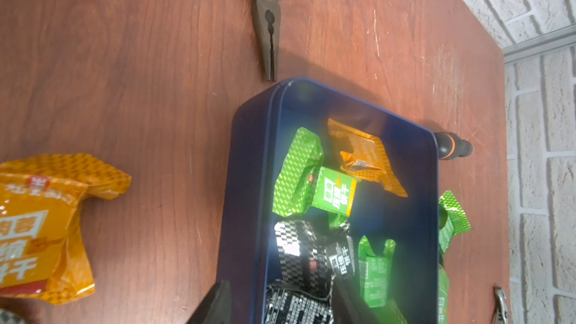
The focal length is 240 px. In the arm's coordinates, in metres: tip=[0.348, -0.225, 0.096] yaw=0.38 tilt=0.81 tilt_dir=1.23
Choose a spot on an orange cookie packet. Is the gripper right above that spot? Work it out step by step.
Orange cookie packet: at (16, 244)
Going straight down, the gripper lands at: (236, 256)
Gap right in the image ~ -0.089 m
Gap up in the image ~ 0.017 m
Image right, in the arm's axes = (cos(yaw), sin(yaw)) = (cos(0.38), sin(0.38)) = (0.929, 0.371)
Image up, in the arm's axes = (-sin(yaw), cos(yaw)) = (-0.371, 0.929)
Move = gap right * image right + gap up * image up = -0.089 * (0.929, 0.371) + 0.017 * (-0.371, 0.929) = (-0.089, -0.017) m
Target = tip + move = (0.348, -0.225) + (-0.089, -0.017) = (0.259, -0.242) m
Distance to move = sqrt((-0.089)**2 + (-0.017)**2) = 0.091 m
Lined up (within 0.02 m)? 0.091 >= 0.02, so no
